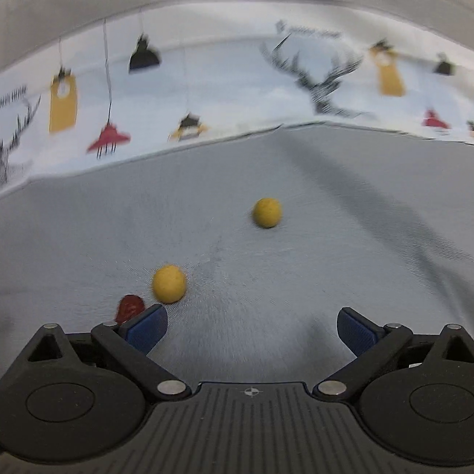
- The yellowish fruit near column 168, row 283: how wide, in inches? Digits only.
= 0.9
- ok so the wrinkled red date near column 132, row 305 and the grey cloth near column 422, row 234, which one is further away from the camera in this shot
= grey cloth
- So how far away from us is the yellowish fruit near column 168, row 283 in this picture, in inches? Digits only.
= 6.9
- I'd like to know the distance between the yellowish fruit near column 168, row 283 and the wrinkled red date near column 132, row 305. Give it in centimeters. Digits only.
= 3.0
